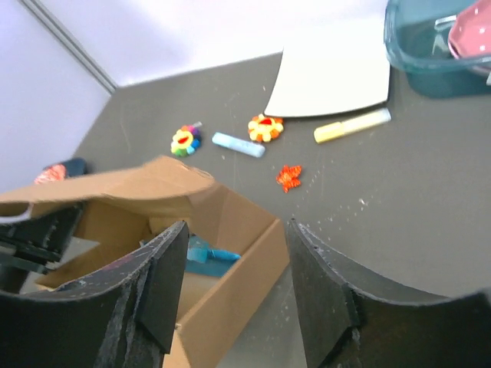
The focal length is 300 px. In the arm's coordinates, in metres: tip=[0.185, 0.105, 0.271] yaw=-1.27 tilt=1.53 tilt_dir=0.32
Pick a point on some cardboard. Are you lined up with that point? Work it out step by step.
Cardboard: at (120, 210)
Going straight down, the gripper lands at: (334, 333)
Offset right in the image ≈ -0.265 m
Offset up in the image ≈ 0.170 m
Image right, in the arm's axes = (cos(yaw), sin(yaw)) = (cos(-1.27), sin(-1.27)) = (0.296, -0.955)
Image up, in the arm's axes = (-sin(yaw), cos(yaw)) = (0.955, 0.296)
Move = offset right × image right + offset up × image up = -0.265 × (0.296, -0.955) + 0.170 × (0.955, 0.296) = (0.084, 0.303) m
Goal = tip + move = (0.185, 0.105) + (0.084, 0.303) = (0.269, 0.408) m
Distance to move = √(0.084² + 0.303²) = 0.314 m
Lined up (within 0.02 m)? 0.314 ≥ 0.02, so no
